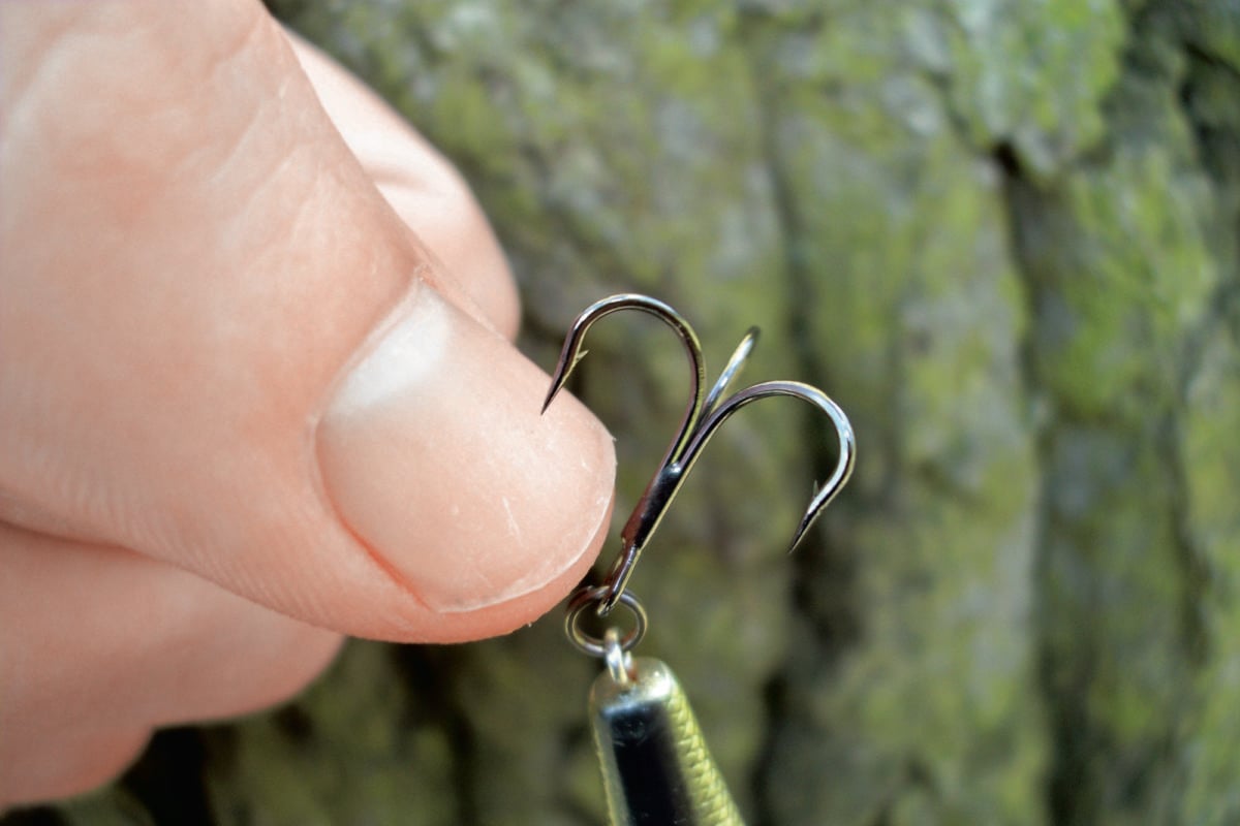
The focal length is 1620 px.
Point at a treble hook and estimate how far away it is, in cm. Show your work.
Location: (694, 430)
Endpoints: (585, 309), (796, 544)
Size in pixels = sqrt((796 - 585)^2 + (544 - 309)^2) = 316 px
Real size: about 1.8 cm
Distance = focal length * real size / size in pixels = 1620 * 1.8 / 316 = 9.2 cm
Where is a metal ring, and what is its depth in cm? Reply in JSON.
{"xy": [600, 641], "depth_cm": 10.0}
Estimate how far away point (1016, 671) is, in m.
0.12
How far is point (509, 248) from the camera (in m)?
0.12
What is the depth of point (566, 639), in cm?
11.8
